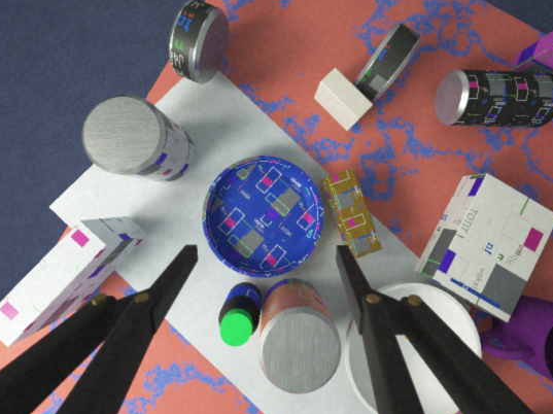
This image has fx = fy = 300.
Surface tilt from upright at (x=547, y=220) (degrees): 90
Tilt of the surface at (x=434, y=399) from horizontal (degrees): 58
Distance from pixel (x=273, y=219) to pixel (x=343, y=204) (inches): 4
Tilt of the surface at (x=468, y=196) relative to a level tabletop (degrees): 90
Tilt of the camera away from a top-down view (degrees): 1
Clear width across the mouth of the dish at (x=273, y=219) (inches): 5
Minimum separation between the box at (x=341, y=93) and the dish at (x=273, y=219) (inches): 3
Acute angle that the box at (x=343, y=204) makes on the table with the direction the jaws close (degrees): 70
